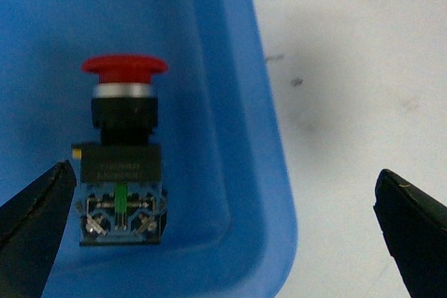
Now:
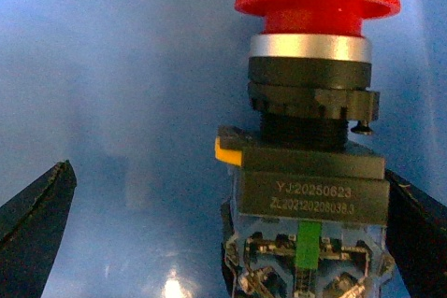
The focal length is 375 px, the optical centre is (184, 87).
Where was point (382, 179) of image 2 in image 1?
[158, 157]
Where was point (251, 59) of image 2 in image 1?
[92, 99]
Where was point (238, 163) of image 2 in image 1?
[80, 156]
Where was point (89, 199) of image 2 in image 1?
[4, 200]
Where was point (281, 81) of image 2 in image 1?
[103, 109]
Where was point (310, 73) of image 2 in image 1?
[116, 103]
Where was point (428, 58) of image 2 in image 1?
[212, 92]
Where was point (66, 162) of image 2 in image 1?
on the gripper
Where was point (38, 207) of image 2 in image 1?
on the gripper
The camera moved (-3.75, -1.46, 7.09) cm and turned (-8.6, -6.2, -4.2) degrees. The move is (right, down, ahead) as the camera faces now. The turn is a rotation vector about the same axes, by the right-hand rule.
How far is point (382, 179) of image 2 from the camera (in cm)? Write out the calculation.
Match in image 1: (158, 157)
Lens distortion: small
With the camera's turn undone = (158, 157) rotated by (8.6, 6.2, 4.2) degrees = (196, 99)
Shift in x = 196 - 382 = -186 px
Pixels from centre = 196 - 184 = 12 px
Depth = (focal length * move right - pixels from centre * move ahead) / shift = (375 * (-3.75) - 12 * 7.09) / (-186) = (-1406.25 - 85.08) / (-186) = -1491.33 / (-186) = 8.0 cm
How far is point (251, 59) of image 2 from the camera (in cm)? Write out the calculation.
Match in image 1: (92, 99)
Lens distortion: small
With the camera's turn undone = (92, 99) rotated by (8.6, 6.2, 4.2) degrees = (135, 38)
Shift in x = 135 - 251 = -116 px
Pixels from centre = 135 - 184 = -49 px
Depth = (focal length * move right - pixels from centre * move ahead) / shift = (375 * (-3.75) - (-49) * 7.09) / (-116) = (-1406.25 - (-347.41)) / (-116) = -1058.84 / (-116) = 9.1 cm
